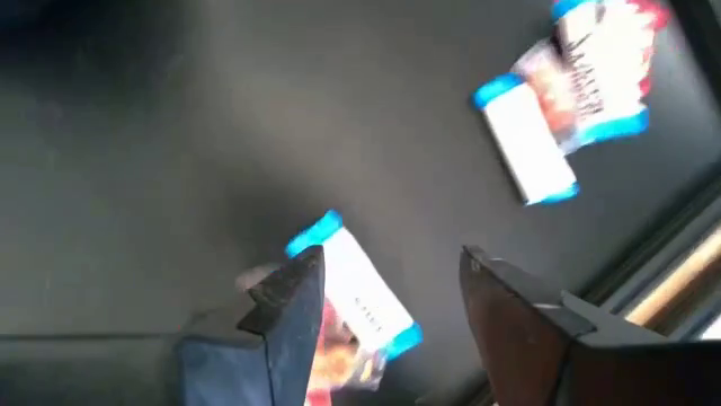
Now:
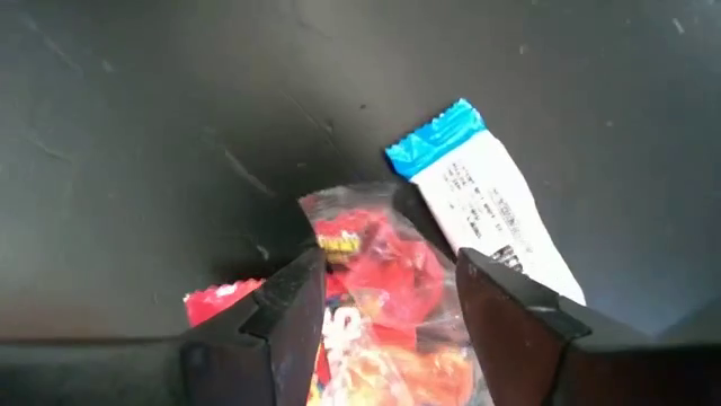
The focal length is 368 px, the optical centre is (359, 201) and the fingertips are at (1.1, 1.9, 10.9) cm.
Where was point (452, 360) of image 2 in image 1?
[340, 357]
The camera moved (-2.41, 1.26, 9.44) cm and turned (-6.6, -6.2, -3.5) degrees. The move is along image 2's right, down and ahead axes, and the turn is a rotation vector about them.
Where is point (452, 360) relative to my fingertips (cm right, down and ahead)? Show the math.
Match in image 1: (340, 357)
Lens distortion: small
Without the rotation = (340, 357) rotated by (6.6, 6.2, 3.5) degrees = (372, 309)
Shift in x = 372 - 452 = -80 px
Pixels from centre = 372 - 359 = 13 px
Depth = (focal length * move right - pixels from centre * move ahead) / shift = (368 * (-2.41) - 13 * 9.44) / (-80) = (-886.88 - 122.72) / (-80) = -1009.6 / (-80) = 12.6 cm
Right of the camera = (x - centre x) * depth / focal length = (452 - 359) * 12.6 / 368 = 3.2 cm
Down from the camera = (y - centre y) * depth / focal length = (360 - 201) * 12.6 / 368 = 5.4 cm
Offset = (right, down, depth) - fingertips = (3.2, 5.4, 12.6) - (1.1, 1.9, 10.9) = (2.1, 3.5, 1.7) cm
Would the fingertips close on that exact spot? no
